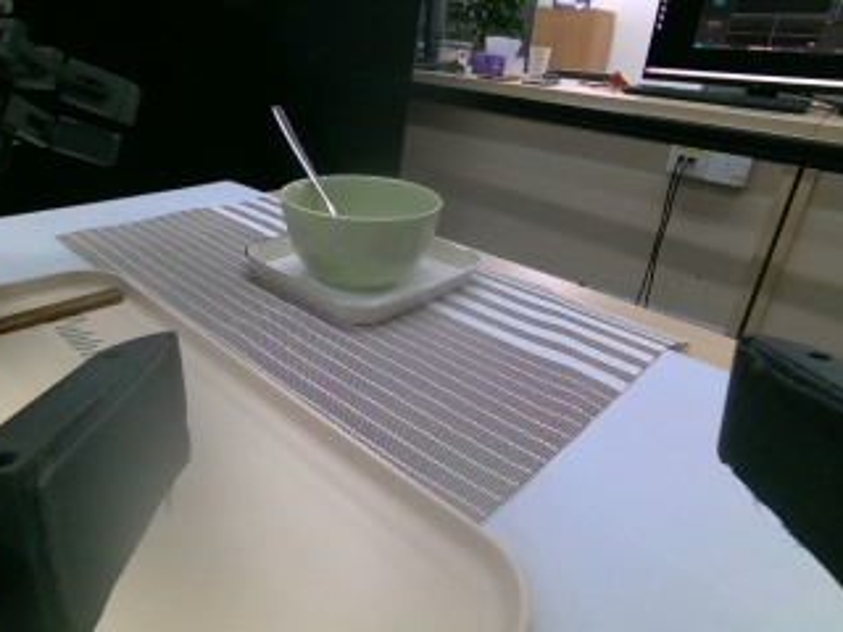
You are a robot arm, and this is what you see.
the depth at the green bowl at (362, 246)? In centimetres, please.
38.9 cm

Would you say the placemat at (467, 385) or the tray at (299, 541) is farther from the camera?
the placemat

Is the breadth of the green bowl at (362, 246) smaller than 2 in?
nope

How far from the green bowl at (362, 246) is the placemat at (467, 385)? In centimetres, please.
12.4 cm

